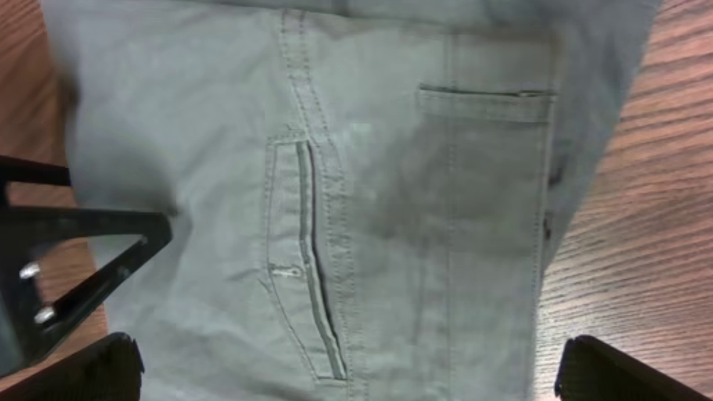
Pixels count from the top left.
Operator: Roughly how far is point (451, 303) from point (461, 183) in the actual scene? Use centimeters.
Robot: That's roughly 5.8 cm.
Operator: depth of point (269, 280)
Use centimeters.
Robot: Point (269, 280) sits about 24.4 cm away.
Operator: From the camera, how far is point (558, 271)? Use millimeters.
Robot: Its depth is about 215 mm.
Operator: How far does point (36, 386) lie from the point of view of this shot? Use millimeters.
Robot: Approximately 68 mm.
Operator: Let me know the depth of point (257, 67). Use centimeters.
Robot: About 22.0 cm.
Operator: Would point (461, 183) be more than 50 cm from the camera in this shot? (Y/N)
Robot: N
